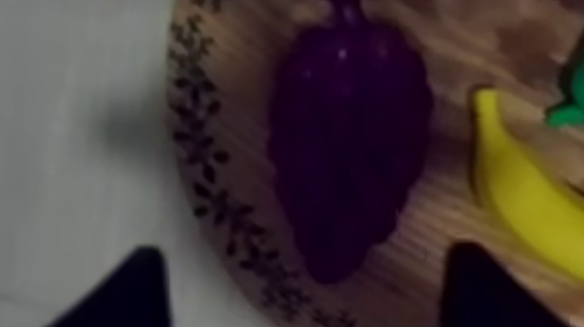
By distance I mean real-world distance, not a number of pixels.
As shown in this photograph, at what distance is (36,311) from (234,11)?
0.20 meters

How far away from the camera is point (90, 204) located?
13.27 inches

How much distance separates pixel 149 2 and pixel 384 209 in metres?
0.14

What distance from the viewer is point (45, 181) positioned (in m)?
0.34

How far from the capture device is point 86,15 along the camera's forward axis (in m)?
0.32

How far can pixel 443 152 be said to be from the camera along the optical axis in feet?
0.94

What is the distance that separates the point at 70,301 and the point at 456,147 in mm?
212

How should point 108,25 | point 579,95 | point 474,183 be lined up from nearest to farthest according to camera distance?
point 579,95
point 474,183
point 108,25

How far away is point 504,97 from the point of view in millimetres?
278

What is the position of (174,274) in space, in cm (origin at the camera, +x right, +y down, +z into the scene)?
(-5.7, 5.4, 33.1)

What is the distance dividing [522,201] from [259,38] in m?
0.13

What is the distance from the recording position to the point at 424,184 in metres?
0.29

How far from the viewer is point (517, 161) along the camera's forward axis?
0.840ft

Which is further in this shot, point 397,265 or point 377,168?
point 397,265

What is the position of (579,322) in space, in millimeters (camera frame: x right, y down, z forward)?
(124, 71, 279)

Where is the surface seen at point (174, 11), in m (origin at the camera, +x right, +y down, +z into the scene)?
(-0.053, -0.067, 0.300)

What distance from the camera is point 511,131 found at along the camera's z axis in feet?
0.92

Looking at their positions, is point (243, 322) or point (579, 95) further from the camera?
point (243, 322)

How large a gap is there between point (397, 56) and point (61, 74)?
0.17 meters

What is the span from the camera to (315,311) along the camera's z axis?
1.004 ft

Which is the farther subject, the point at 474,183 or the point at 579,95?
the point at 474,183

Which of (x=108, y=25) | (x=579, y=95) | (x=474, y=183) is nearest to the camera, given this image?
(x=579, y=95)

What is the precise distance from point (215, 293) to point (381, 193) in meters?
0.11
